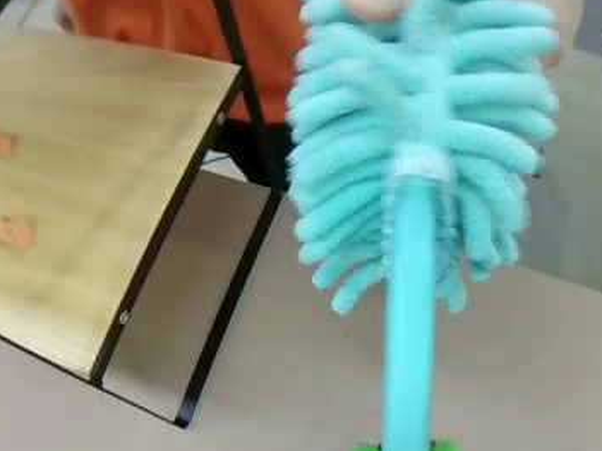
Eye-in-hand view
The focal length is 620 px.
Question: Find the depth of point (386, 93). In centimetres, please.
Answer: 14.3 cm

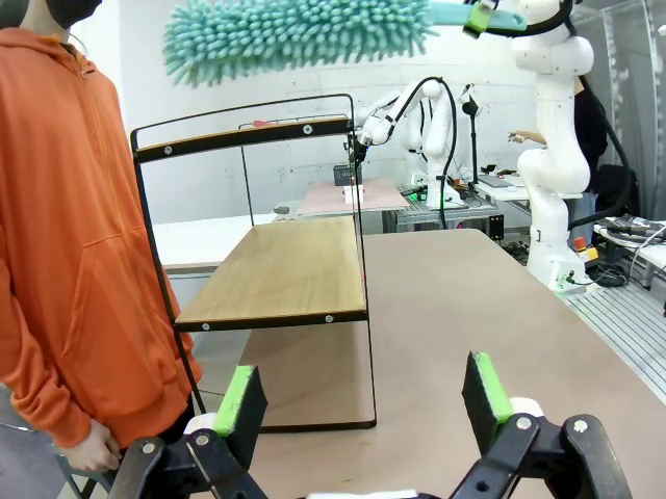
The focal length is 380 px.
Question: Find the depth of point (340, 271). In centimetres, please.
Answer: 45.7 cm

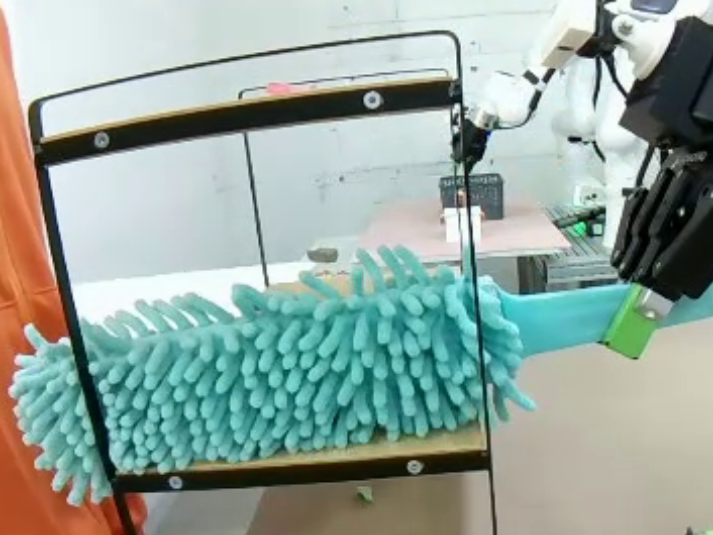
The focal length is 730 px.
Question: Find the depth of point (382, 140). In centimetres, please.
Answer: 369.8 cm

